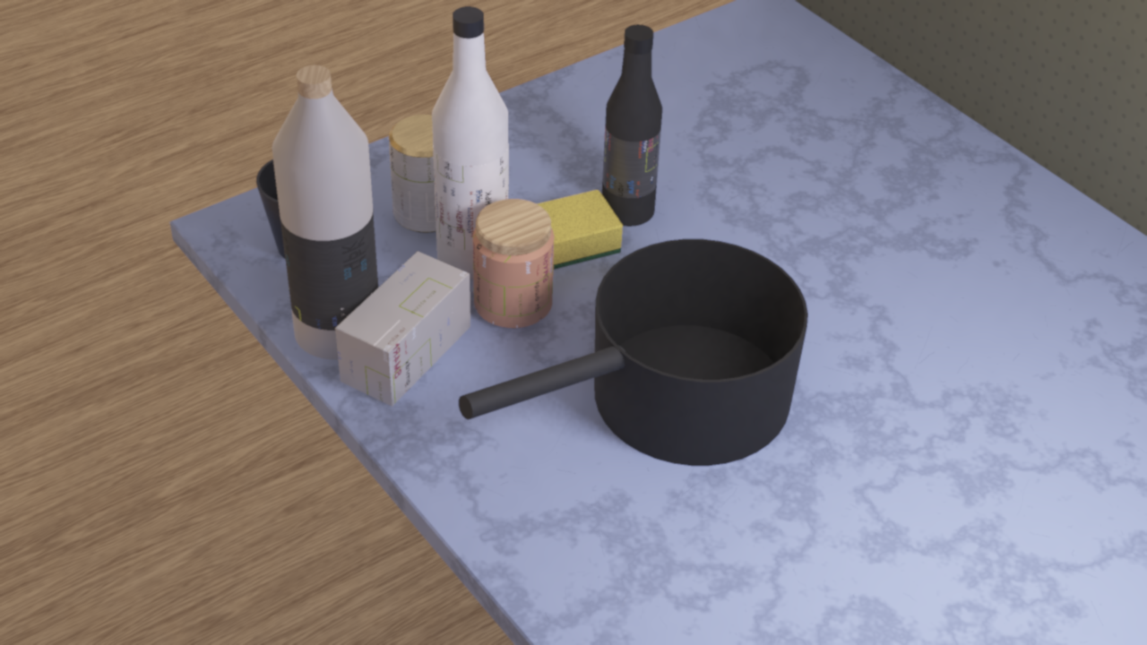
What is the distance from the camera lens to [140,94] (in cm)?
344.2

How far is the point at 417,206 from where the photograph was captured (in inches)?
69.60

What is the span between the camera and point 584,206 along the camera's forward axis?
1.776 meters

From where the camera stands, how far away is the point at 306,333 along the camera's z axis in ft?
5.369

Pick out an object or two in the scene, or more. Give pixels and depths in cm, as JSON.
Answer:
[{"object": "bottle", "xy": [633, 133], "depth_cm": 172.9}]

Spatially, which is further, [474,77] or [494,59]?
[494,59]

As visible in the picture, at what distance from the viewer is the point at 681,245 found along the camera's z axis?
1624 millimetres

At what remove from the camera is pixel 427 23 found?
12.037 ft

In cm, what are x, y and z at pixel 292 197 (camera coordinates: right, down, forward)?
(-25.8, -11.5, 151.7)

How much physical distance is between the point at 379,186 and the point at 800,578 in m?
0.688

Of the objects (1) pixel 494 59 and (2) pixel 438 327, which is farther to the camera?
(1) pixel 494 59

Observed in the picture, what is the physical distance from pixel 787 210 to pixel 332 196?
1.859 ft

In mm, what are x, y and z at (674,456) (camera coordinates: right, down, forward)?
(95, 126, 1551)

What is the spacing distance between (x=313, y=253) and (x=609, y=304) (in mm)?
290

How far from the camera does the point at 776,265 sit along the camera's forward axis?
159.6cm

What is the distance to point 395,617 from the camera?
97.55 inches

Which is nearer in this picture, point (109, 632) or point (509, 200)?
point (509, 200)

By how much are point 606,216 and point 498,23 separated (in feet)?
6.562
